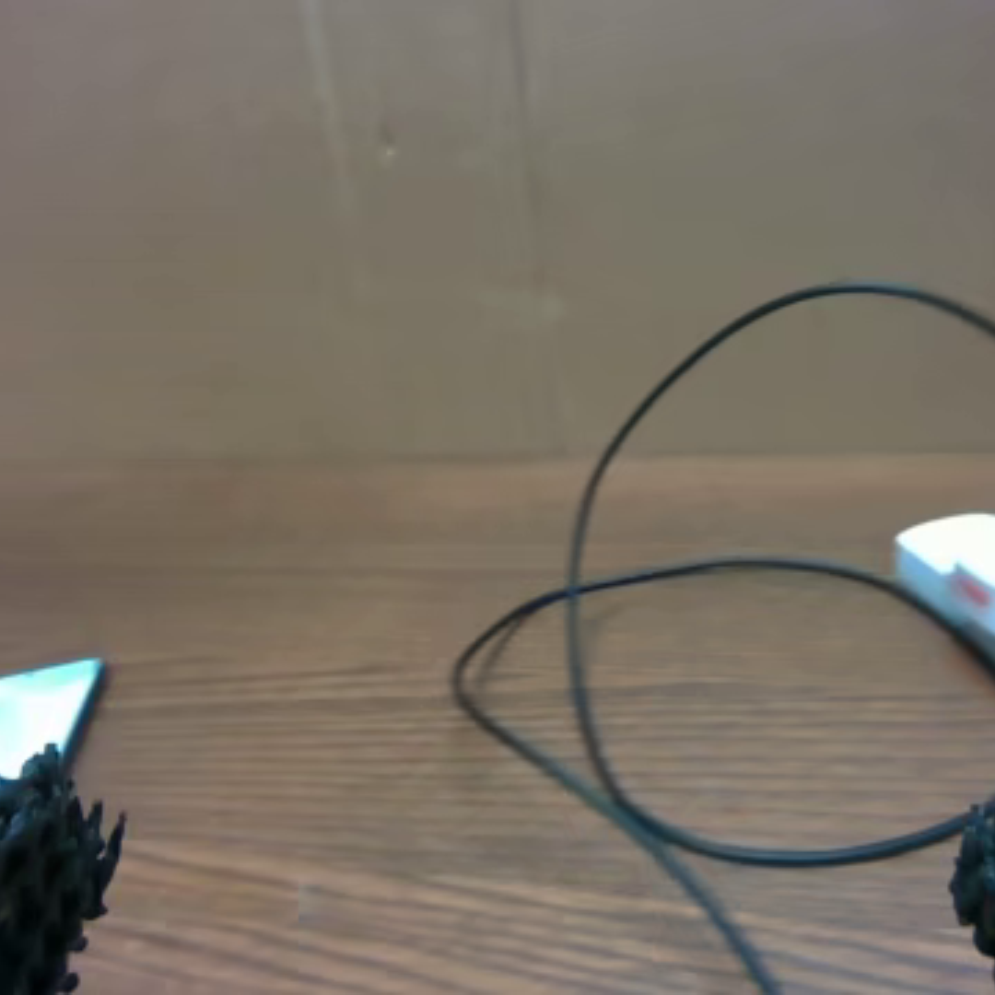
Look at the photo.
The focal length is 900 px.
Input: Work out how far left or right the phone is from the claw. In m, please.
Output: 0.263 m left.
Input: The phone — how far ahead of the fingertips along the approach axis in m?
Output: About 0.273 m.
